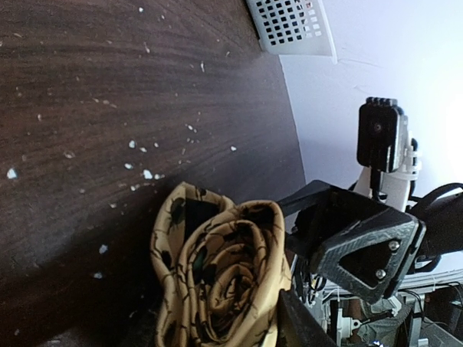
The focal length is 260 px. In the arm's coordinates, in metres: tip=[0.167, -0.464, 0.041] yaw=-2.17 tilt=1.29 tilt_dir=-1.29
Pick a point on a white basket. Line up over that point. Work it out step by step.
White basket: pixel (287, 6)
Spot straight below the gripper: (163, 296)
Error right in the picture ≈ 0.109 m
Error up in the picture ≈ 0.336 m
Picture right, in the arm's axes = (cos(yaw), sin(yaw)) = (cos(-2.17), sin(-2.17)) = (-0.564, -0.826)
Picture up, in the arm's axes = (-sin(yaw), cos(yaw)) = (0.826, -0.564)
Move = error right · picture right + error up · picture up = 0.109 · (-0.564, -0.826) + 0.336 · (0.826, -0.564) = (0.216, -0.280) m
New position = tip + move = (0.167, -0.464) + (0.216, -0.280) = (0.383, -0.744) m
Length of the move = √(0.216² + (-0.280)²) = 0.354 m
Lined up to begin with (within 0.02 m)? 0.354 ≥ 0.02, so no
